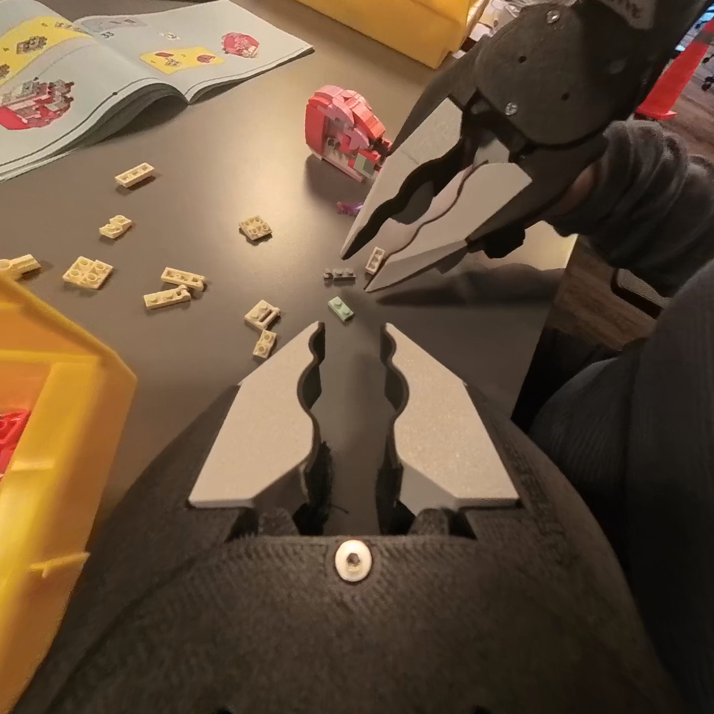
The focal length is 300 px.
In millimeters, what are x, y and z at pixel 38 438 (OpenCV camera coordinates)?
(-94, 24, 89)

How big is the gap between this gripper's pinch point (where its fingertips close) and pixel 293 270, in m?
0.079

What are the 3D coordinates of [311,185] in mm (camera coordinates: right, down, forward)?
(-37, -140, 244)

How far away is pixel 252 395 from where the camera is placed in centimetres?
9.0

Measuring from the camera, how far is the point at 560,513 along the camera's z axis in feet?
0.200

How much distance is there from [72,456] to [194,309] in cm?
10.1

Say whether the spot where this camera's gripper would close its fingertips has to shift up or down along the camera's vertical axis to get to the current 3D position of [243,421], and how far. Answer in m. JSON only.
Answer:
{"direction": "down", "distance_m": 0.033}

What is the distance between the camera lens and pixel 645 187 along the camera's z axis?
19.2cm

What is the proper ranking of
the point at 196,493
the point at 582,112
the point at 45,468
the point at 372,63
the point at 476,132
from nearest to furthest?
the point at 196,493, the point at 45,468, the point at 582,112, the point at 476,132, the point at 372,63

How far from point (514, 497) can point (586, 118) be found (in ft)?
0.567

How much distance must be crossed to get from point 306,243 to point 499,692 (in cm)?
22.4

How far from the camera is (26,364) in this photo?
9.9cm

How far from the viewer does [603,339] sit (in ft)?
4.020

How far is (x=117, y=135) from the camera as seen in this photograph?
22.0 cm

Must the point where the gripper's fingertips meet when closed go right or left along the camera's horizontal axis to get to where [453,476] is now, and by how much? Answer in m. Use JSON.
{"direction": "right", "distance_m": 0.022}

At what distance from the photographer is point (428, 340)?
0.664ft

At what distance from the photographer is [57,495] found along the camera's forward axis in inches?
3.38

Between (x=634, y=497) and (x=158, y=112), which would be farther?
(x=158, y=112)

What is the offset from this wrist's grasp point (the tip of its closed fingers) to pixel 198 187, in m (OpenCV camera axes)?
(-0.114, -0.106, 0.063)

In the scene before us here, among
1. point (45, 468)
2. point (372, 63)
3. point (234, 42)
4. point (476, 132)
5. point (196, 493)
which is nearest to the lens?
point (196, 493)

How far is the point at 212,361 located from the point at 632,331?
168.4 cm

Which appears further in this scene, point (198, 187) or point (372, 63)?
point (372, 63)

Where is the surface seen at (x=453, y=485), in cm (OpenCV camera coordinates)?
(2.1, 2.8, 6.6)

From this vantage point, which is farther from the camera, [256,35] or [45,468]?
[256,35]

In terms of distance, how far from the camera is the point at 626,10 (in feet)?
0.408

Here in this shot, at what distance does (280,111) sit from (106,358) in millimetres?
290

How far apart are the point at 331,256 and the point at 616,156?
0.614 feet
